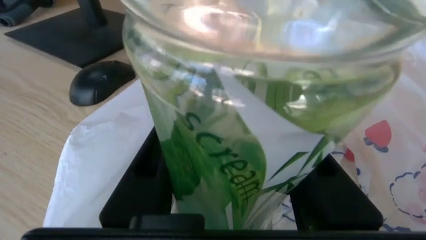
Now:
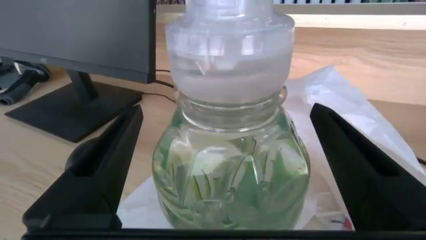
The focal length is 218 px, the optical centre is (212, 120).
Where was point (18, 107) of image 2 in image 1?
[20, 28]
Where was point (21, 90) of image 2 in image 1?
[23, 11]
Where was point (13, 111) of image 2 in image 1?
[14, 32]
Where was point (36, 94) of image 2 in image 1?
[39, 18]
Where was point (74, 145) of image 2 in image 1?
[79, 69]
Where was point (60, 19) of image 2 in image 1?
out of view
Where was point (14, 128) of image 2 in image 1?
[16, 49]
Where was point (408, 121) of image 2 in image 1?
out of view
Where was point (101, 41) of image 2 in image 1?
out of view
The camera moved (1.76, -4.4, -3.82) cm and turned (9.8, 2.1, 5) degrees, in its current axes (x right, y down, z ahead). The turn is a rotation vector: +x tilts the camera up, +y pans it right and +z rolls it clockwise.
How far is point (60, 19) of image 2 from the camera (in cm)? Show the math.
In image 1: out of view, so can't triangulate
Depth by eye ≈ 33.0 cm
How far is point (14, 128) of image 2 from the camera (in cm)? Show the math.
In image 1: (16, 49)
Lens distortion: small
With the camera's turn undone = (16, 49) rotated by (-9.8, -2.1, -5) degrees = (4, 104)
Disparity in y = 104 − 128 = -24 px
Pixels from centre = 104 − 120 = -16 px
Depth = (focal length × move down − pixels from centre × move ahead) ÷ disparity = (218 × (-4.4) − (-16) × (-3.82)) ÷ (-24) = (-959.2 − 61.12) ÷ (-24) = -1020.32 ÷ (-24) = 42.5 cm
